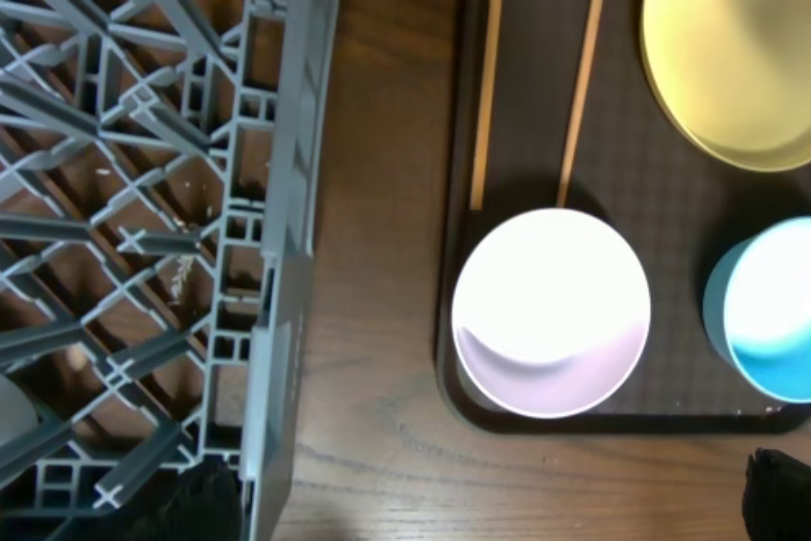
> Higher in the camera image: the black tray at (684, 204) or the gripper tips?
In the camera image, the black tray at (684, 204) appears higher than the gripper tips.
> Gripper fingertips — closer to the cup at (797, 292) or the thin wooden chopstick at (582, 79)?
Between the cup at (797, 292) and the thin wooden chopstick at (582, 79), the end effector is closest to the thin wooden chopstick.
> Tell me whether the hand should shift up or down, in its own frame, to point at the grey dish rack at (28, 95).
In the end effector's frame, pointing straight at the grey dish rack at (28, 95) requires the gripper to move up.
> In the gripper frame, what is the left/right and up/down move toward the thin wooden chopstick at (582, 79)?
In the gripper's own frame, pointing the fingers straight at the thin wooden chopstick at (582, 79) calls for a shift of 6.5 cm to the right and 4.7 cm up.
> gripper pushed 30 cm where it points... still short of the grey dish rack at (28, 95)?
No
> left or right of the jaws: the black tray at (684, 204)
Relative to the gripper, the black tray at (684, 204) is on the right.
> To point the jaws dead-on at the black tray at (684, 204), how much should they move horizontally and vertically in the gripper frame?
The sideways and vertical offset from the gripper's axis to the black tray at (684, 204) is 14.0 cm to the right and 3.3 cm down.
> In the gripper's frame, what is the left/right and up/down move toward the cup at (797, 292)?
The alignment correction needed for the cup at (797, 292) in the gripper's frame is 22.9 cm to the right and 9.5 cm down.
